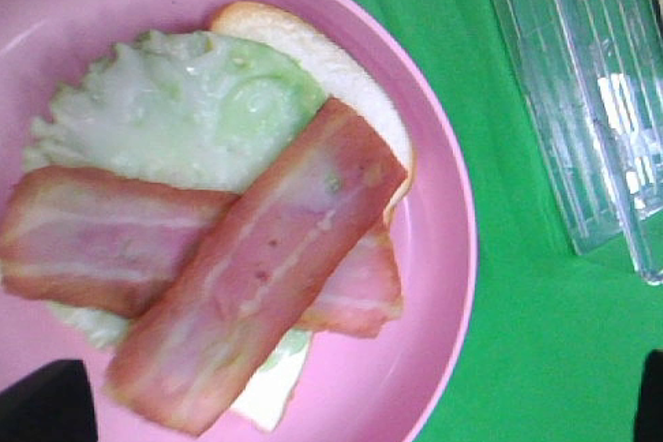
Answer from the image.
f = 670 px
Sweeping your eyes across from the left edge, would the bacon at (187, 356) be seen before or after the midpoint?
[1] after
[2] before
Answer: 2
For the quickest grab of the bacon, should the gripper parked at the left or right edge of the picture be used?
[1] right
[2] left
Answer: 2
